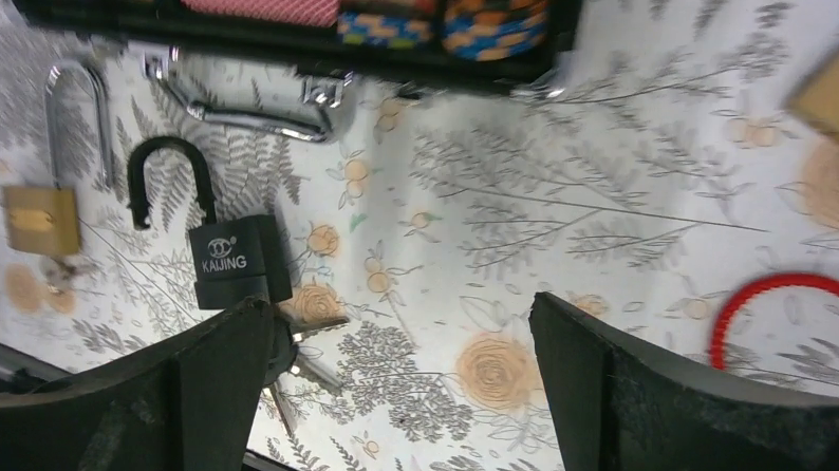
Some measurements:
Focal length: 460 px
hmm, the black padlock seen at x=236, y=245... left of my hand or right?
I'm going with left.

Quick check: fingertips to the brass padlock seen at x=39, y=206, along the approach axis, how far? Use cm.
13.2 cm from the fingertips.

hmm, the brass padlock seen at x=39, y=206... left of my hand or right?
Left!

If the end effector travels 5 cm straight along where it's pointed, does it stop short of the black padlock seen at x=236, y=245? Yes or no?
yes

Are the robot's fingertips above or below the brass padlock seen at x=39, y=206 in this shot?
The robot's fingertips appear below the brass padlock seen at x=39, y=206 in the shot.

